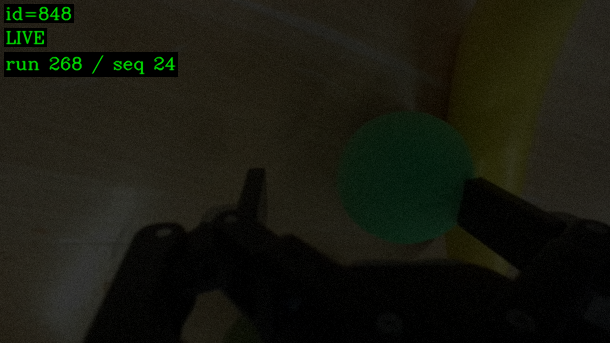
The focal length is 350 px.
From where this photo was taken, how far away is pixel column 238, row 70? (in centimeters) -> 15.9
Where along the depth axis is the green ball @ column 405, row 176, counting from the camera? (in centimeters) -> 13.6
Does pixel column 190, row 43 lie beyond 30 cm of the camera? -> No.
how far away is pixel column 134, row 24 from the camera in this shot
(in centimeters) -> 14.7
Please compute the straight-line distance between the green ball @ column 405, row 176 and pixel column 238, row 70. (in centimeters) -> 8.7
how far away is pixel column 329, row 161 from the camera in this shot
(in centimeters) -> 18.1
